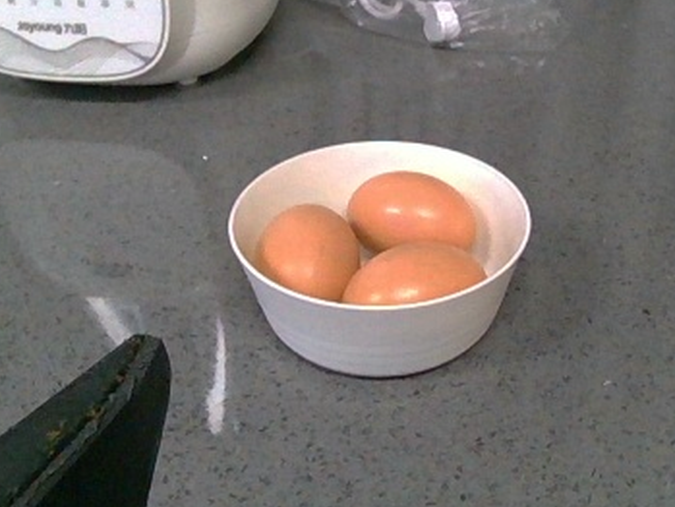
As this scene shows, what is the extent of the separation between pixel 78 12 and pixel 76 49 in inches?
0.95

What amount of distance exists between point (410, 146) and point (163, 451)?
16.3 centimetres

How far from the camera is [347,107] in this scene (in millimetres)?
493

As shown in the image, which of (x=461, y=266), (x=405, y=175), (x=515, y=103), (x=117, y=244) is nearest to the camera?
(x=461, y=266)

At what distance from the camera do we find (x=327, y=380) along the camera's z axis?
0.973ft

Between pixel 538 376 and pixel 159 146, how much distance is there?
10.62 inches

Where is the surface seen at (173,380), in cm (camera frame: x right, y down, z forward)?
(-6.1, 4.7, 30.1)

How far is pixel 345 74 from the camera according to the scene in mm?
534

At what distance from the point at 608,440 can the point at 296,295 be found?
0.118 metres

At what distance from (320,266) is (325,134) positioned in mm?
188

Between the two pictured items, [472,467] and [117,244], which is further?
[117,244]

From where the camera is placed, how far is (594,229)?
36.7 centimetres

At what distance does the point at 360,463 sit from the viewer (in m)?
0.264

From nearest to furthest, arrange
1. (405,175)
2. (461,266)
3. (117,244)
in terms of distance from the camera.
(461,266), (405,175), (117,244)

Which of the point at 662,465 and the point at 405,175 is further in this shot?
the point at 405,175

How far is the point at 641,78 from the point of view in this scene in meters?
0.516

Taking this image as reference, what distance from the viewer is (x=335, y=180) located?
345 mm

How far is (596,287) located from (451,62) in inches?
10.58

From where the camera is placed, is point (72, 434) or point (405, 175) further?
point (405, 175)

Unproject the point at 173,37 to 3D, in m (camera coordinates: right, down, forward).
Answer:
(-0.100, -0.132, 0.469)

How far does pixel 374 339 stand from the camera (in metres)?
0.271

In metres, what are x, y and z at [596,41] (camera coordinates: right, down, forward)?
(0.202, -0.165, 0.575)

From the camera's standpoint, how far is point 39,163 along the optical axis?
1.467 ft
